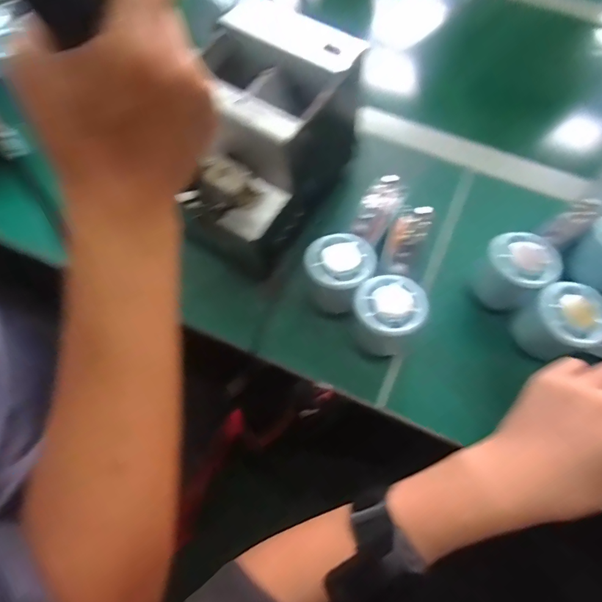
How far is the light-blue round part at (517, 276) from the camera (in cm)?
39.1
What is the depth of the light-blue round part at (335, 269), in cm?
39.2
